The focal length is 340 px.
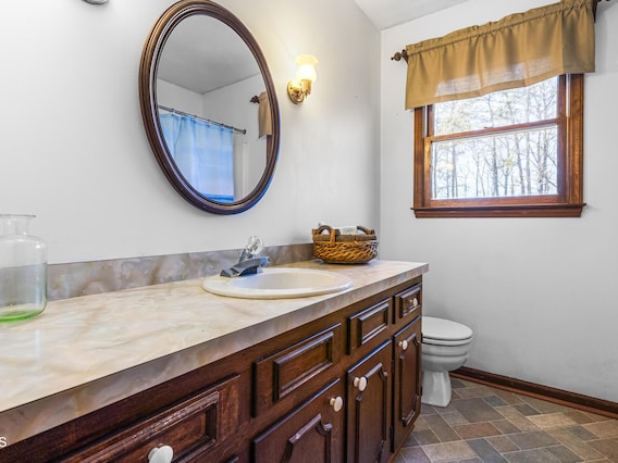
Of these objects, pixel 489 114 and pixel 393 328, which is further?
pixel 489 114

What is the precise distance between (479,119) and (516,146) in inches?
12.1

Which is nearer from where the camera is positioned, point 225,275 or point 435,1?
point 225,275

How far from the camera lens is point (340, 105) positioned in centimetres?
214

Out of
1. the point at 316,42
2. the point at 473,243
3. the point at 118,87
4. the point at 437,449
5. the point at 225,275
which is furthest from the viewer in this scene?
the point at 473,243

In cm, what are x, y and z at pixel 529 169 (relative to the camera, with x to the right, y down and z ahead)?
(142, -40, 210)

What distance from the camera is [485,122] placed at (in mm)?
2244

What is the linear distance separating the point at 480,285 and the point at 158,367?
2.24 meters

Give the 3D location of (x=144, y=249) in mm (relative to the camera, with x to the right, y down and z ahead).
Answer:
(-531, 58, 1102)

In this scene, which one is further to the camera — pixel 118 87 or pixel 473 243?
pixel 473 243

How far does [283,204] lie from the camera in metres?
1.69

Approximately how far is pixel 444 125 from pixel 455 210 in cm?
63

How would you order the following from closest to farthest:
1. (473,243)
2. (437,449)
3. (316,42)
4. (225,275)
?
1. (225,275)
2. (437,449)
3. (316,42)
4. (473,243)

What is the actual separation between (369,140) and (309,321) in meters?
1.93

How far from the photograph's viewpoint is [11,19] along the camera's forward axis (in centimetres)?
85

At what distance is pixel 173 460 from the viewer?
1.79 ft

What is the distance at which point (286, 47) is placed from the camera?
1709 millimetres

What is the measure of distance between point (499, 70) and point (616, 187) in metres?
0.98

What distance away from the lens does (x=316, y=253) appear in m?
1.75

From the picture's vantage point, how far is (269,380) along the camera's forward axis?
29.0 inches

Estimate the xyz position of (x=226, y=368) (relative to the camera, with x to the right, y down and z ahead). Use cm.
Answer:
(-16, 26, 64)

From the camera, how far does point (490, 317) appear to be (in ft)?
7.30

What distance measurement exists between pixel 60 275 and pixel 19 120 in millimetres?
401
